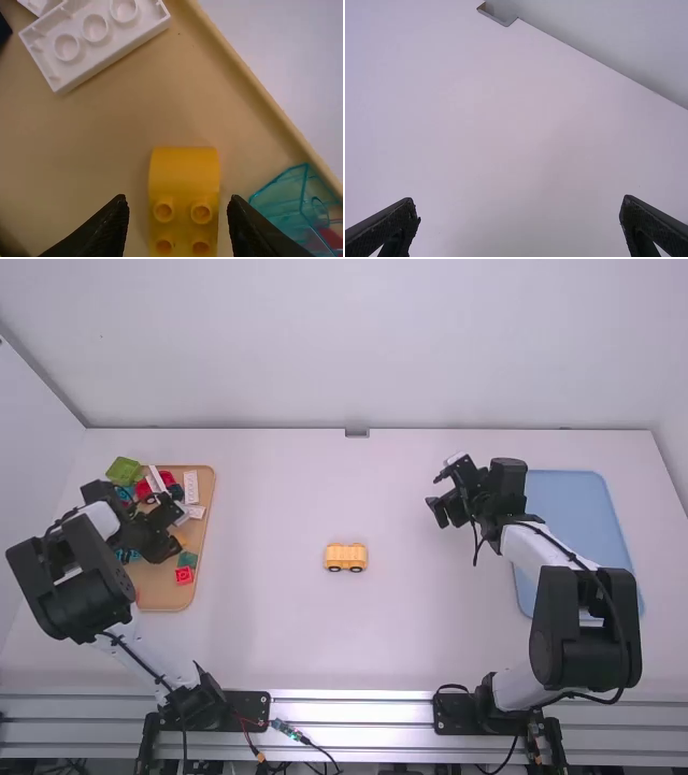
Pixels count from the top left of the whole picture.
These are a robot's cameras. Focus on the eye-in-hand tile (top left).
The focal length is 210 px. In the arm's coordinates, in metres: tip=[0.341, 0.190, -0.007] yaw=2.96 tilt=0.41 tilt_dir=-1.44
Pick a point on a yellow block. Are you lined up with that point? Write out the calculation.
Yellow block: pixel (183, 177)
Going straight down, the gripper lands at: (177, 206)
Gap right in the picture ≈ 0.003 m
Gap up in the picture ≈ 0.016 m
Picture right, in the arm's axes = (cos(yaw), sin(yaw)) = (cos(2.96), sin(2.96)) = (-0.984, 0.181)
Picture up, in the arm's axes = (-sin(yaw), cos(yaw)) = (-0.181, -0.984)
Move = gap right × picture right + gap up × picture up = 0.003 × (-0.984, 0.181) + 0.016 × (-0.181, -0.984) = (-0.006, -0.015) m
New position = tip + move = (0.341, 0.190) + (-0.006, -0.015) = (0.335, 0.175) m
Distance to move = √((-0.006)² + (-0.015)²) = 0.016 m
Lined up (within 0.02 m)? 0.016 < 0.02, so yes
